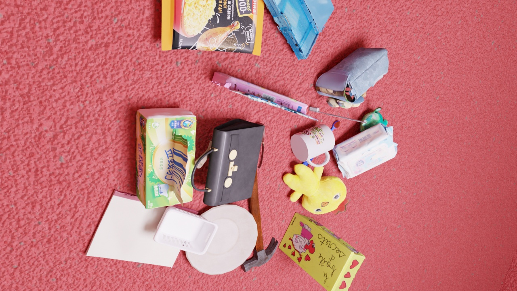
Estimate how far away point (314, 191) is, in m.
0.982
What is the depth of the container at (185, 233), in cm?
83.3
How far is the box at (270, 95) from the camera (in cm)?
80.6
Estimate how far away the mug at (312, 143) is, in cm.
97.2
